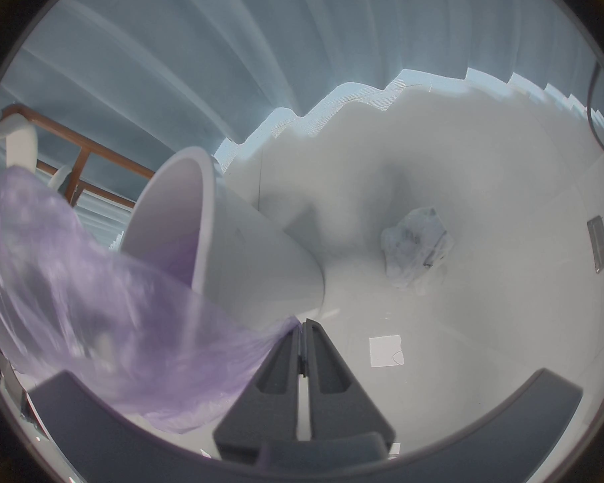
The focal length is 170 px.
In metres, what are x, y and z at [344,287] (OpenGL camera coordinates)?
(0.068, -0.074, -0.271)

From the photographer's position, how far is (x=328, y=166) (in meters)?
0.34

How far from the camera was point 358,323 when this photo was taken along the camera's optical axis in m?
0.24

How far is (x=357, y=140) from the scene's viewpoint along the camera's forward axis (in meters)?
0.32

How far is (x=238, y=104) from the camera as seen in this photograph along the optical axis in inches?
14.14

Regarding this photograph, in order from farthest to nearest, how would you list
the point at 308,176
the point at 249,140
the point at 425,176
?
1. the point at 249,140
2. the point at 308,176
3. the point at 425,176

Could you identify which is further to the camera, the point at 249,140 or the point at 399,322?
the point at 249,140

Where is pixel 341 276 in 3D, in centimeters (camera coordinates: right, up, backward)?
(6.5, -5.8, -27.9)

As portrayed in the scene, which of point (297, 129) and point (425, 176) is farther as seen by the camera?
point (297, 129)

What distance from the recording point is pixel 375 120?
31.9 cm

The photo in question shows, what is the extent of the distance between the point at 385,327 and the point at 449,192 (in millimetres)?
246

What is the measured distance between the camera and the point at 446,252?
6.10 inches

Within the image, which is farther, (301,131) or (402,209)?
(301,131)

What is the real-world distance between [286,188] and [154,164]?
44.5 cm

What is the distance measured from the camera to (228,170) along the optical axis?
49.9 centimetres

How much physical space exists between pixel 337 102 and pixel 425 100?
22.7cm

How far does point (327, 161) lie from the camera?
0.34 metres

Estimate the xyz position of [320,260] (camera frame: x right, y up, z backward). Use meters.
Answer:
(0.032, -0.033, -0.304)

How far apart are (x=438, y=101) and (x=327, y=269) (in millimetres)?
479

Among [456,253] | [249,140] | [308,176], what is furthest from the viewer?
[249,140]

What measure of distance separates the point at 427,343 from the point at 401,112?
1.484ft

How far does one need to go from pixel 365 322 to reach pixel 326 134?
0.39 meters

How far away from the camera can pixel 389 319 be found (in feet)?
0.72
